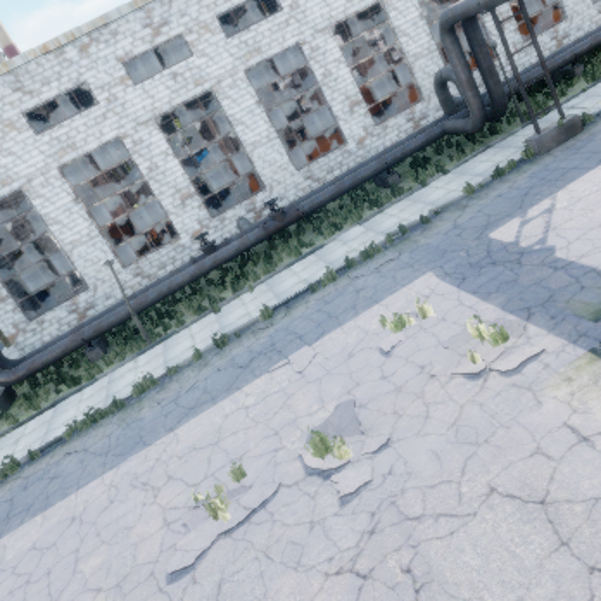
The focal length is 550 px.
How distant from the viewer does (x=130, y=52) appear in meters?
22.4

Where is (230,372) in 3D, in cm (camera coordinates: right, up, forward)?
(-180, -178, 1469)

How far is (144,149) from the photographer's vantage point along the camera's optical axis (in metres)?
23.7

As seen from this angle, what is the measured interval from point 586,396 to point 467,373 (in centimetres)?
208

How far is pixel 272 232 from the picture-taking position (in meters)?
21.5

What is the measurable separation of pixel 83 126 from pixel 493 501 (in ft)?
71.2

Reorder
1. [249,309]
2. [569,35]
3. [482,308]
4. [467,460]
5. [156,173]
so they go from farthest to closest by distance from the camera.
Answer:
[569,35] → [156,173] → [249,309] → [482,308] → [467,460]

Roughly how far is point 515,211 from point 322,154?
15.6 meters

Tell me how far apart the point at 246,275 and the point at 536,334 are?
41.1 ft

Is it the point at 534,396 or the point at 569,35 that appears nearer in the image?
the point at 534,396

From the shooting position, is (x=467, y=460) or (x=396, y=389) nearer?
(x=467, y=460)

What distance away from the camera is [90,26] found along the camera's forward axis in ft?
70.9

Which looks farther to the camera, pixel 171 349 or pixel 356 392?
pixel 171 349

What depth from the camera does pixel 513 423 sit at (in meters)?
8.33

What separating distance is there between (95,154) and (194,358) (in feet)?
92.6

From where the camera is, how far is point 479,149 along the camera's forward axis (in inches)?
825

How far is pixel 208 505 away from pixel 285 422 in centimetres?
229

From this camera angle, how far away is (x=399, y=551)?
7.52 meters

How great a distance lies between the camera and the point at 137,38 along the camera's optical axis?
22.3 meters

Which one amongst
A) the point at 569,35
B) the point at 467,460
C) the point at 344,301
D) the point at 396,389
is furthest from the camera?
the point at 569,35

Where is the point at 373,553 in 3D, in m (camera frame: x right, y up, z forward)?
(0.98, -3.28, 7.70)

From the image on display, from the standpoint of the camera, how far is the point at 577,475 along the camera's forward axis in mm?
7096

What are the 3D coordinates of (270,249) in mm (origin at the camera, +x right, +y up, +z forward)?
(-1228, 2178, 22569)
